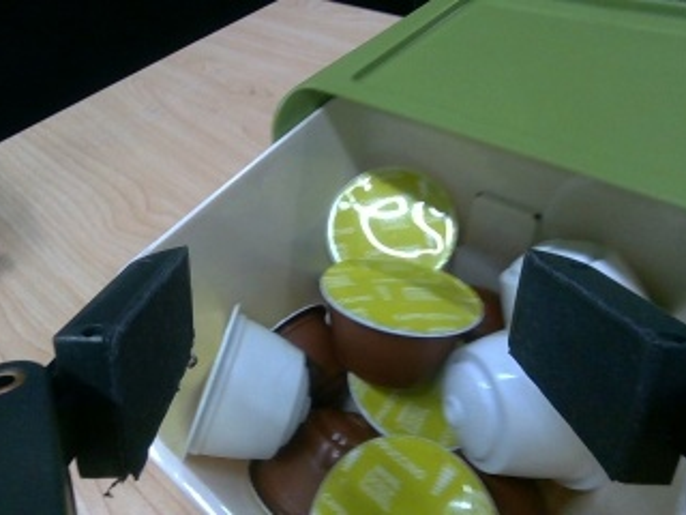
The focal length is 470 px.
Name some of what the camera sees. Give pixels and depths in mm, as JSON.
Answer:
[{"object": "white box", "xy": [239, 230], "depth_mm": 163}, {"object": "brown capsule", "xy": [399, 316], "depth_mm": 142}]

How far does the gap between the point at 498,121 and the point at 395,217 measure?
63 mm

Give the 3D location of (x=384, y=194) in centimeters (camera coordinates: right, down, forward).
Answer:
(1.7, -2.7, 19.9)

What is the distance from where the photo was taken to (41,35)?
1.851 feet

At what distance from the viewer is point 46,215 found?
0.32 meters

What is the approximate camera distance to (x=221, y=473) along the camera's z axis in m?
0.15

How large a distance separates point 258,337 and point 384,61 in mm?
112

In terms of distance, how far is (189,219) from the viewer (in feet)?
0.47

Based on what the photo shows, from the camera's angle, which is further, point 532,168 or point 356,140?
point 356,140

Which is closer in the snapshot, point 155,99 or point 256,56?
point 155,99

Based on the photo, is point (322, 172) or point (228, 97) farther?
point (228, 97)

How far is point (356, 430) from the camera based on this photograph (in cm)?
15.9

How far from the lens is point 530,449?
132 mm

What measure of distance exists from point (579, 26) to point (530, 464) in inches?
6.41

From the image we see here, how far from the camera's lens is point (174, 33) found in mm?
725

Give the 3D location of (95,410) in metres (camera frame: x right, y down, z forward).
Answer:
(-0.035, 0.022, 0.063)

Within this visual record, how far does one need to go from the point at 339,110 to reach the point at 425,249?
0.213ft

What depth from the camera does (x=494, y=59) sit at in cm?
17.4
